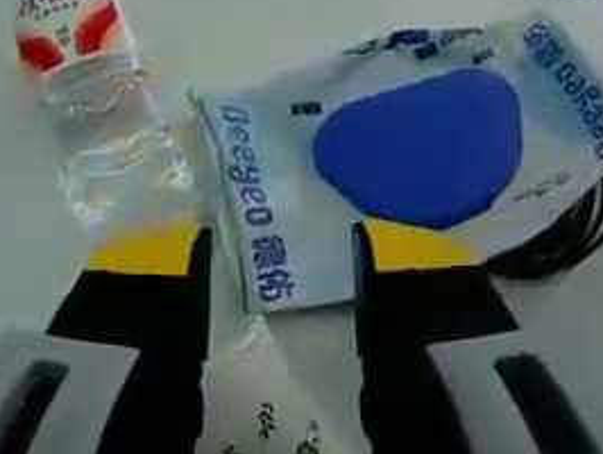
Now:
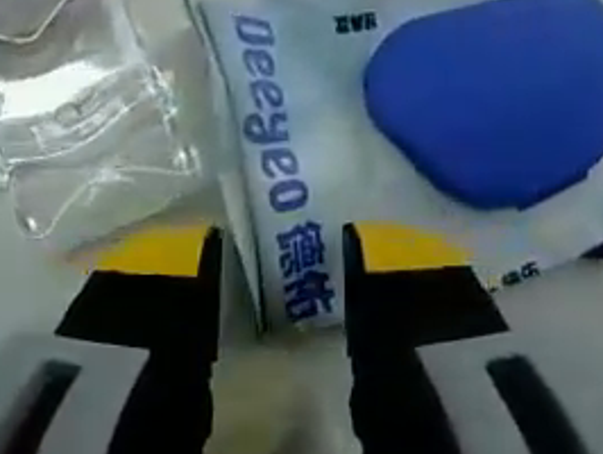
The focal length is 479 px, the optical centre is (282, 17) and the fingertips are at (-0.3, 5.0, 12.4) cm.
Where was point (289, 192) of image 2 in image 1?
[258, 213]
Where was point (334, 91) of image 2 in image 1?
[290, 152]
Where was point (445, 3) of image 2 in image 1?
[375, 89]
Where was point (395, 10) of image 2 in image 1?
[337, 97]
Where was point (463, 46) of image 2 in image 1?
[383, 116]
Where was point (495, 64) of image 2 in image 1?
[407, 126]
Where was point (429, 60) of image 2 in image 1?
[364, 130]
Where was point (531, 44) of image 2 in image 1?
[437, 110]
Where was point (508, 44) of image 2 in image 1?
[419, 111]
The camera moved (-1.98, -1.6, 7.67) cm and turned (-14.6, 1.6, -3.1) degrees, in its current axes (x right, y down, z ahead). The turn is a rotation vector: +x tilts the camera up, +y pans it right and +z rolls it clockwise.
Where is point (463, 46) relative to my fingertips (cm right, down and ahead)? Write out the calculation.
Same point in image 1: (383, 116)
Lens distortion: small
Without the rotation = (383, 116) rotated by (14.6, -1.6, 3.1) degrees = (365, -3)
Shift in x = 365 - 463 = -98 px
Pixels from centre = 365 - 282 = 83 px
Depth = (focal length * move right - pixels from centre * move ahead) / shift = (479 * (-1.98) - 83 * 7.67) / (-98) = (-948.42 - 636.61) / (-98) = -1585.03 / (-98) = 16.2 cm
Right of the camera ~ 6.4 cm
Down from the camera ~ 1.0 cm
From the fingertips = (right, down, depth) - fingertips = (6.4, 1.0, 16.2) - (-0.3, 5.0, 12.4) = (6.7, -4.0, 3.8) cm
Between the fingers? no
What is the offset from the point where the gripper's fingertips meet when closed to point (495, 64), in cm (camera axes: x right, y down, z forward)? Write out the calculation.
Same point in image 1: (407, 126)
Lens distortion: too large to triangulate
Depth by eye ~ 14.9 cm
Right of the camera ~ 7.2 cm
Down from the camera ~ 1.6 cm
From the fingertips = (right, down, depth) - fingertips = (7.2, 1.6, 14.9) - (-0.3, 5.0, 12.4) = (7.5, -3.4, 2.5) cm
Between the fingers? no
